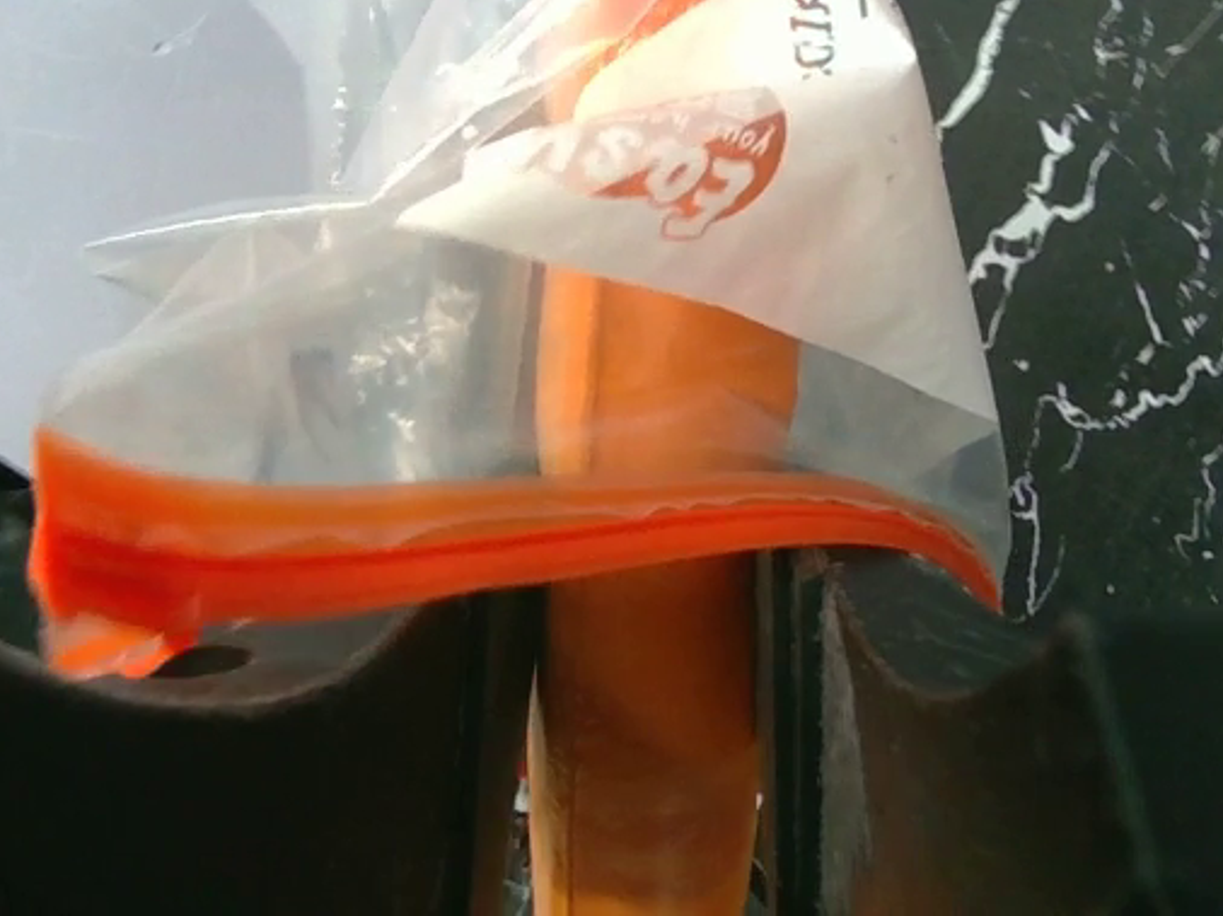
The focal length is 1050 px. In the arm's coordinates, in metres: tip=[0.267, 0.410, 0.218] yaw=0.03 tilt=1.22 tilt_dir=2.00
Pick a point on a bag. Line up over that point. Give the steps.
Bag: pixel (588, 349)
Going straight down, the gripper lands at: (1191, 489)
Gap right in the image ≈ 0.028 m, ignoring height (the point only appears left of the landing spot because of the viewpoint)
Gap up in the image ≈ 0.009 m
Image right, in the arm's axes = (cos(yaw), sin(yaw)) = (cos(0.03), sin(0.03)) = (1.000, 0.030)
Image up, in the arm's axes = (-sin(yaw), cos(yaw)) = (-0.030, 1.000)
Move = gap right * image right + gap up * image up = 0.028 * (1.000, 0.030) + 0.009 * (-0.030, 1.000) = (0.028, 0.010) m
New position = tip + move = (0.267, 0.410) + (0.028, 0.010) = (0.295, 0.420) m
Distance to move = sqrt(0.028^2 + 0.010^2) = 0.030 m
Lined up before the move (within 0.02 m)? 0.030 >= 0.02, so no
